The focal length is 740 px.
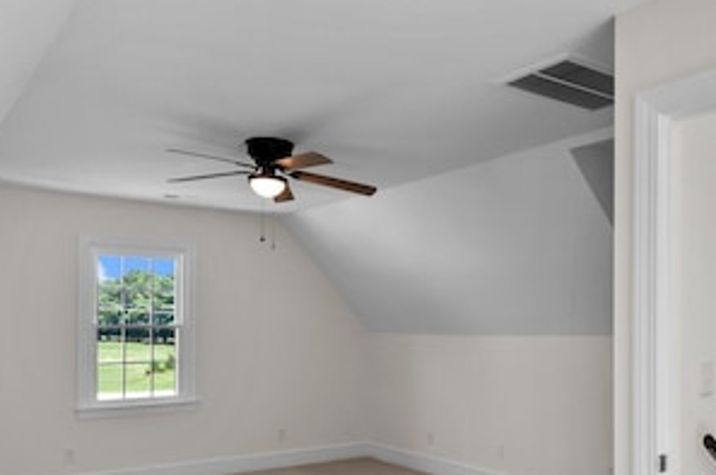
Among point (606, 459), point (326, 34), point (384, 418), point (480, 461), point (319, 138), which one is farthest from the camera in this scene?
point (384, 418)

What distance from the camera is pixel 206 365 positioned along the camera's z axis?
700 centimetres

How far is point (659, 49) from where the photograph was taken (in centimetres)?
254

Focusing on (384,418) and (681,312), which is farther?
(384,418)

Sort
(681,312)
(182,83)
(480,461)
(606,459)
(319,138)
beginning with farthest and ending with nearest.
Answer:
(480,461) > (606,459) > (319,138) > (182,83) > (681,312)

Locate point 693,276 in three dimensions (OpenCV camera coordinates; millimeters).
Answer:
(1197, 142, 2555)

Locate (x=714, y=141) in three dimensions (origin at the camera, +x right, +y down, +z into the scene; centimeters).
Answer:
(132, -35, 270)

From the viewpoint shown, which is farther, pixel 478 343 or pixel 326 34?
pixel 478 343

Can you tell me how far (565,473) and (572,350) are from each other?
0.98 m

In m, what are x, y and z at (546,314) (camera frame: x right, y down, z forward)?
(1.50, 0.62, 5.72)

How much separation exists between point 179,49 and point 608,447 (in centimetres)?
410

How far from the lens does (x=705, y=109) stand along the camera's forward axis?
2.39 m

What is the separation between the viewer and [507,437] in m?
6.19

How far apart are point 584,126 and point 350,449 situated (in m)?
4.79

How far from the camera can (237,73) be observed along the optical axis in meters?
3.38

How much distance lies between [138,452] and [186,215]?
7.17 ft

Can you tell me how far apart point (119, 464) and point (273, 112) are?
400 cm

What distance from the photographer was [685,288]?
99.2 inches

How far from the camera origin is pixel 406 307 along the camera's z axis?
23.2 feet

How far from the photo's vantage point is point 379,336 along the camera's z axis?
25.7 ft

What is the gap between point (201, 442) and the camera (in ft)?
22.6

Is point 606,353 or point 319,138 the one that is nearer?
point 319,138

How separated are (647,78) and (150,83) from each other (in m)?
2.16
